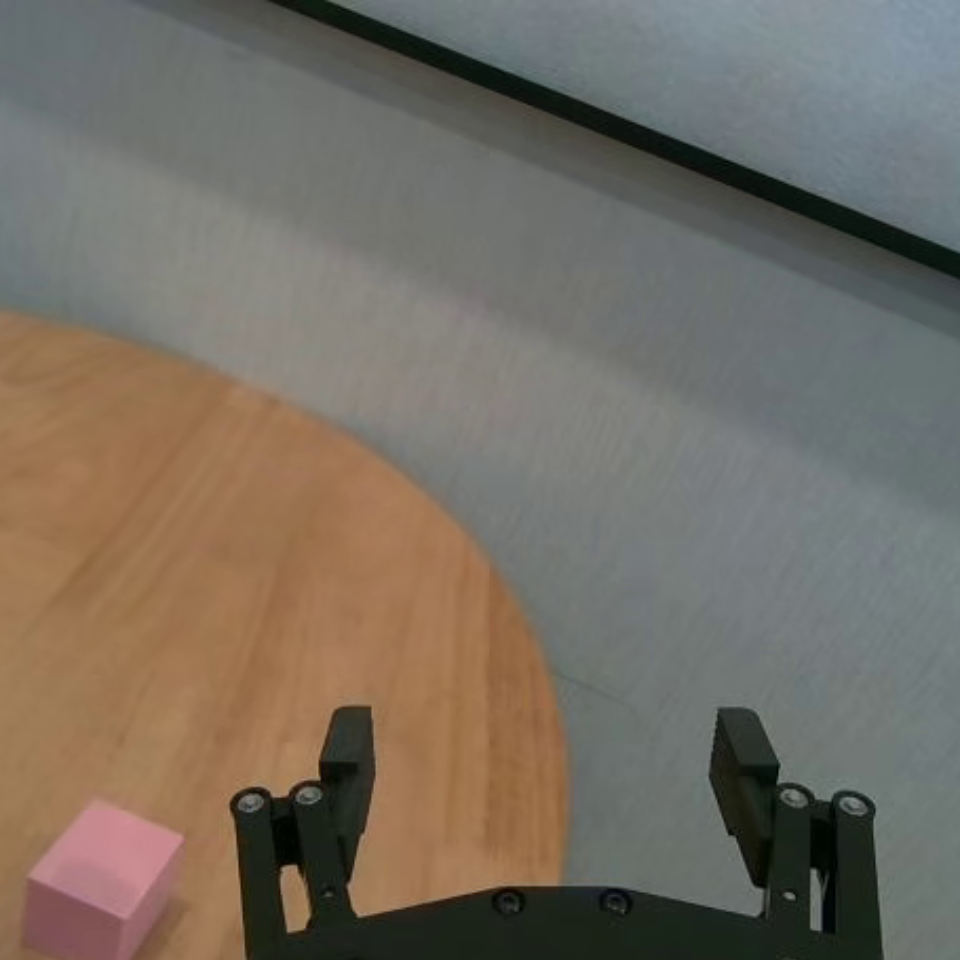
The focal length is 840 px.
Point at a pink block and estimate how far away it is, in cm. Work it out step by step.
Position in the image: (98, 891)
Endpoints: (39, 862), (159, 914)
Size in pixels = sqrt((159 - 39)^2 + (914 - 862)^2) = 131 px
Physical size ≈ 3.7 cm
Depth = focal length * physical size / size in pixels = 840 * 3.7 / 131 = 23.7 cm
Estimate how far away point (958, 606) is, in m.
0.522
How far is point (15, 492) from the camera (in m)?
0.406
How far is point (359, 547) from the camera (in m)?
0.467
